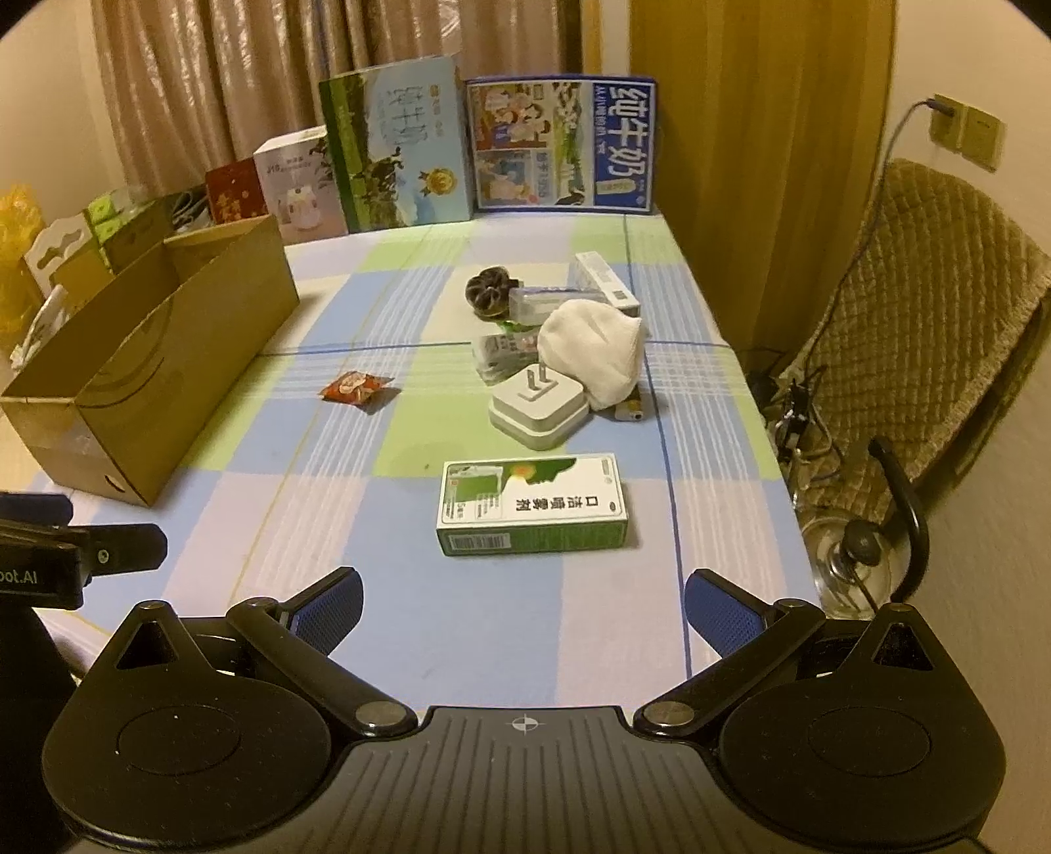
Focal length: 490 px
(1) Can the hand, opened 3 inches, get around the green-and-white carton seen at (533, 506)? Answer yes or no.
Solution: yes
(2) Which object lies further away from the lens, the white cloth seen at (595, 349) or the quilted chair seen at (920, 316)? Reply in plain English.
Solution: Checking the white cloth seen at (595, 349) against the quilted chair seen at (920, 316), the farther from the camera turns out to be the quilted chair.
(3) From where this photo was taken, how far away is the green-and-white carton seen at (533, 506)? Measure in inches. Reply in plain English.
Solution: The distance between the lens and the green-and-white carton seen at (533, 506) is 12.1 inches.
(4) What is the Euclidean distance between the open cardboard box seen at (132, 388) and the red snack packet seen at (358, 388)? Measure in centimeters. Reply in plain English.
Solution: The red snack packet seen at (358, 388) lies at a distance from the open cardboard box seen at (132, 388) of about 21.2 centimeters.
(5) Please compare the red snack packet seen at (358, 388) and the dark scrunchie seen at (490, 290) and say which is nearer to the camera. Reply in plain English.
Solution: Of the red snack packet seen at (358, 388) and the dark scrunchie seen at (490, 290), the shallower in depth is the red snack packet.
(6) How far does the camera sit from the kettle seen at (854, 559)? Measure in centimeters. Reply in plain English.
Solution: From the viewpoint of this photo, the kettle seen at (854, 559) is 42.3 centimeters away.
